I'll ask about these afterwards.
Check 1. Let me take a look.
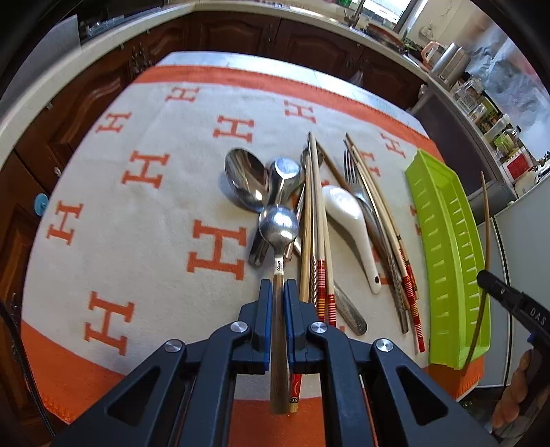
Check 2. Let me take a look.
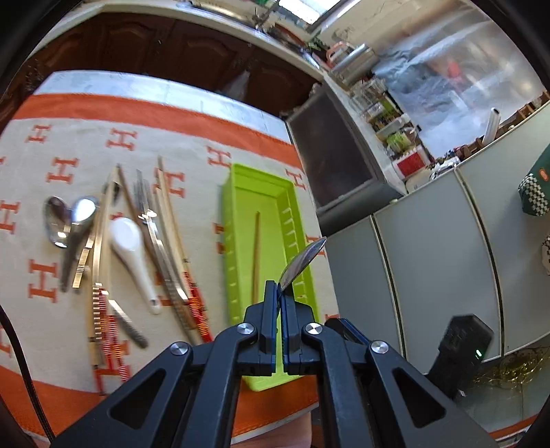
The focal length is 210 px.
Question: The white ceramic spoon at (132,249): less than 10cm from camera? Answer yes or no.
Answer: no

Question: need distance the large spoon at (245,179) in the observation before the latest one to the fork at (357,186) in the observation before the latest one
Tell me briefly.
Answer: Estimated: 13.7cm.

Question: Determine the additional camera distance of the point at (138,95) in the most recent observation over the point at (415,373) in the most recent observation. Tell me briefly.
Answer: 23.7cm, approximately.

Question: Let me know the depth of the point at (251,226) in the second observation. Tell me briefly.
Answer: About 32.5cm from the camera.

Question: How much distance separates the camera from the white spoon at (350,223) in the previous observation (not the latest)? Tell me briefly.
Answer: Looks like 19.1cm.

